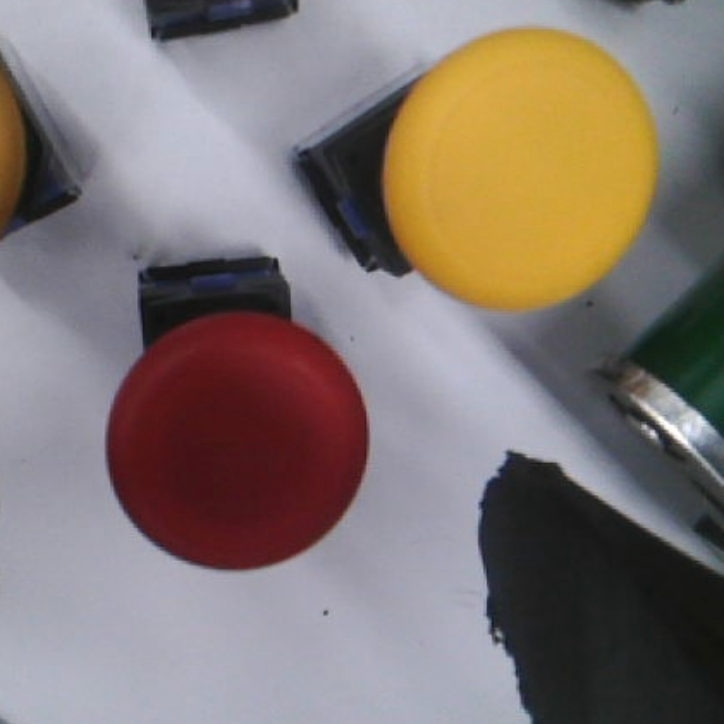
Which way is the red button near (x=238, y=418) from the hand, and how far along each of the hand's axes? 0.0 centimetres to the left, 1.7 centimetres up, 1.1 centimetres forward.
